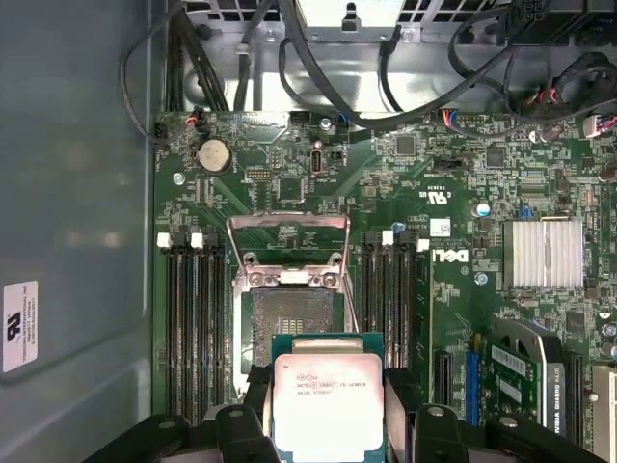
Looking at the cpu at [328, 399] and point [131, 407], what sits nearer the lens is the cpu at [328, 399].
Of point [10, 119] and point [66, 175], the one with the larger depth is point [66, 175].
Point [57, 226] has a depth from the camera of 0.158 meters.
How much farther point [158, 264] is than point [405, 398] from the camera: 0.128 meters.
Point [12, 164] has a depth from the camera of 0.133 meters.
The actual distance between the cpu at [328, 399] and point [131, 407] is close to 0.149 meters.
